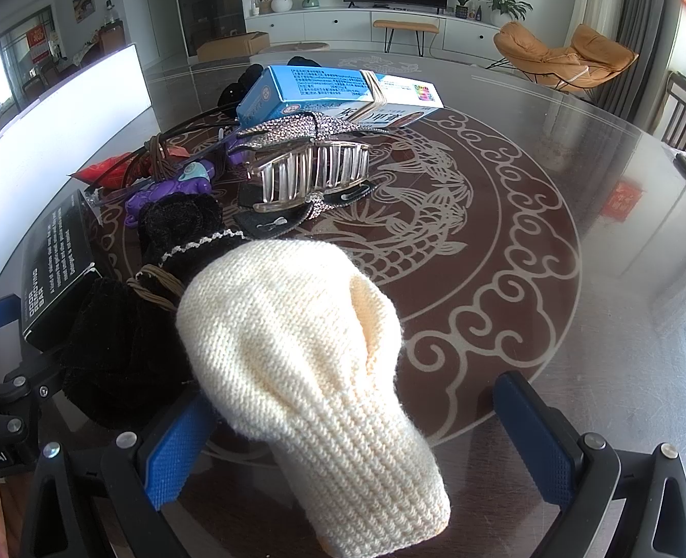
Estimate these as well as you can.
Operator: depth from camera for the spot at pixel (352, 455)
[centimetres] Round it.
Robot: The camera is 6 cm from the spot at pixel (352, 455).
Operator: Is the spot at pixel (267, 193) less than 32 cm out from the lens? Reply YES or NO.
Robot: YES
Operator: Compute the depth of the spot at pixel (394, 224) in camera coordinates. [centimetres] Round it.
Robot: Looks like 16 cm.
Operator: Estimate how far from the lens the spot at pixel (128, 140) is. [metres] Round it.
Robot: The camera is 0.27 m from the spot at pixel (128, 140).
